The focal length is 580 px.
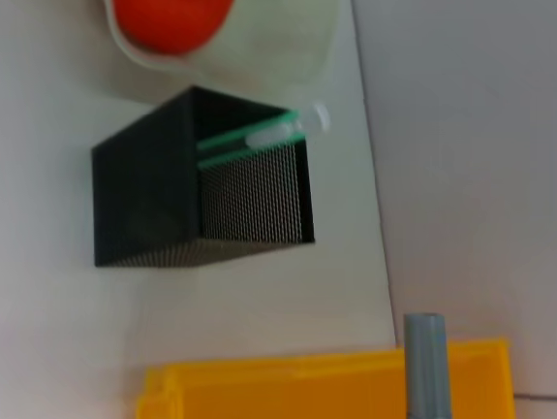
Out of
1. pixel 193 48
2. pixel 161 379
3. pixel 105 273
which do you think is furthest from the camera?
pixel 193 48

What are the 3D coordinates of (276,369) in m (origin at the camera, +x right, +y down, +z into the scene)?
(-0.001, 0.074, 0.274)

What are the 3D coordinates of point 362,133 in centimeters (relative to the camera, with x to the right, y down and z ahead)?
(7.5, -6.7, 51.7)

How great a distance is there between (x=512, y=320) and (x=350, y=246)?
134mm

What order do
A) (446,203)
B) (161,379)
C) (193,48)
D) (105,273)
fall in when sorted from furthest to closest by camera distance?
(446,203)
(193,48)
(105,273)
(161,379)

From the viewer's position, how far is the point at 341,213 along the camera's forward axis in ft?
1.580

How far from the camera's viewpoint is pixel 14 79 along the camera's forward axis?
330 mm

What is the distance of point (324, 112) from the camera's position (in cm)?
29.8

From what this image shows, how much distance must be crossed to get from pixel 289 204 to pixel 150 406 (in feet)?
0.412

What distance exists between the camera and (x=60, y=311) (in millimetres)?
322

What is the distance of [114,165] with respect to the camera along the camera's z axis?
1.061 ft

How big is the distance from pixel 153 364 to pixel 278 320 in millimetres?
101

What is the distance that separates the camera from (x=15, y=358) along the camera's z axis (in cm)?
30.4

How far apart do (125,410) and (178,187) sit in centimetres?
14.6

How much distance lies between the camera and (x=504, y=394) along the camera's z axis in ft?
1.274

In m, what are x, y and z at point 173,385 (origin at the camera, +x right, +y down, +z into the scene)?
(-0.051, 0.086, 0.290)

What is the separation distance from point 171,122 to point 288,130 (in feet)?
0.200

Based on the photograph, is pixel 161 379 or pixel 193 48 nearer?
pixel 161 379

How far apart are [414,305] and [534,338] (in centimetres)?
10.2

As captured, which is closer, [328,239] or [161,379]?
[161,379]

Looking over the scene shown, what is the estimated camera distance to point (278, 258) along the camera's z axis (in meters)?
0.429

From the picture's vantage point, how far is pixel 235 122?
12.45 inches

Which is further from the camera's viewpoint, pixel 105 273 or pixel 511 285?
pixel 511 285
